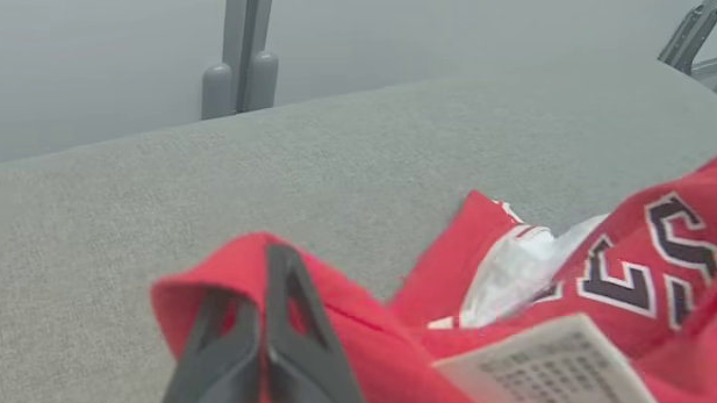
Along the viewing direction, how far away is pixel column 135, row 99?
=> 69.0 centimeters.
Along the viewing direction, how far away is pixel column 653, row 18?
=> 123.0 centimeters.
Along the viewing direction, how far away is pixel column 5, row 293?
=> 29.7 centimeters.
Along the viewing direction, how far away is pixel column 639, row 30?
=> 124.3 centimeters.
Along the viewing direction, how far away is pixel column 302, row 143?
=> 45.4 centimeters.
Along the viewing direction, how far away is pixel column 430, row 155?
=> 47.5 centimeters.
